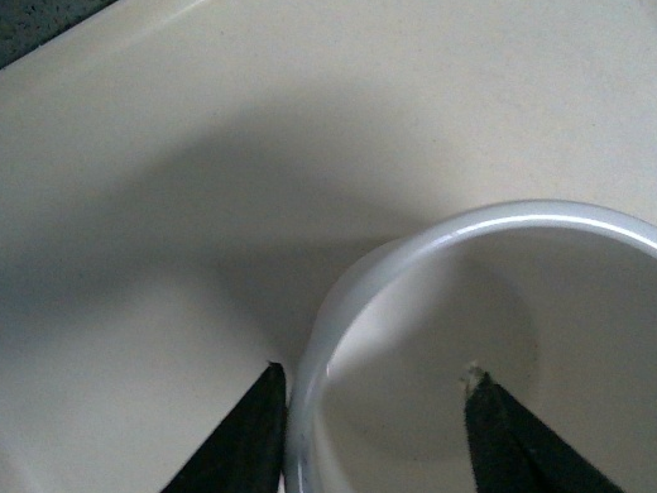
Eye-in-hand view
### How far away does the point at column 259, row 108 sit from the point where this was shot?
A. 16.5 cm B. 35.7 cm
A.

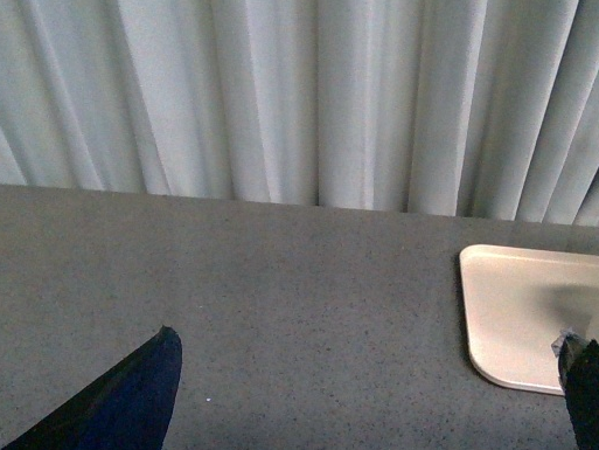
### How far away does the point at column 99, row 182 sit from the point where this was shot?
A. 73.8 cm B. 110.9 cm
A.

